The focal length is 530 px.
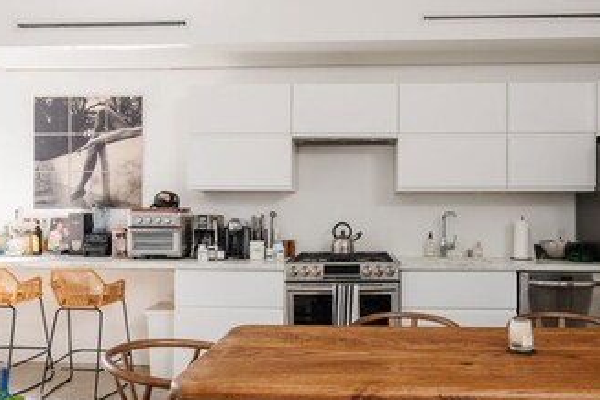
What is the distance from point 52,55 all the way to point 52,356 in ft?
8.07

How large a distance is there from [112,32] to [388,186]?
2.40m

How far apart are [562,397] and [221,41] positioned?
10.7 ft

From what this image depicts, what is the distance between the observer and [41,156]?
15.6ft

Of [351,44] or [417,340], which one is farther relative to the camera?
[351,44]

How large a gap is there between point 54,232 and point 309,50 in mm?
2640

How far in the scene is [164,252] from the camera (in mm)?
4196

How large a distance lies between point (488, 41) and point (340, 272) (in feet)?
6.39

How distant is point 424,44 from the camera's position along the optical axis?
12.6ft

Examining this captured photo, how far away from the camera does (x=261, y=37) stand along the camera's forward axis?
3879 millimetres

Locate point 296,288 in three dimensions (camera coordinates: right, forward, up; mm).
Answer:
(-17, 3741, -629)

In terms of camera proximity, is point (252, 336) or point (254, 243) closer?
point (252, 336)

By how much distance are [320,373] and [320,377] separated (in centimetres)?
4

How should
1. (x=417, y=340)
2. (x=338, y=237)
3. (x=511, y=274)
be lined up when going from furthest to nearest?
1. (x=338, y=237)
2. (x=511, y=274)
3. (x=417, y=340)

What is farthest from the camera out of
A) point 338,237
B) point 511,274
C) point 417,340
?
point 338,237

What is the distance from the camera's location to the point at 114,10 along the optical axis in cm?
402

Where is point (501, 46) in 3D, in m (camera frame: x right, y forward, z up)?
(1.49, 3.87, 1.12)

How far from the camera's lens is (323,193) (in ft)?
14.6

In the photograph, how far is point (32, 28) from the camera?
4.11 m

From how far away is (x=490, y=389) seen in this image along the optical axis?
148 centimetres

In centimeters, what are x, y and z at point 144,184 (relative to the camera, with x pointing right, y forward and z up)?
(-132, 465, 13)

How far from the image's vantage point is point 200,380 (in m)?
1.59

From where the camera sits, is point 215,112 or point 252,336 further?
point 215,112
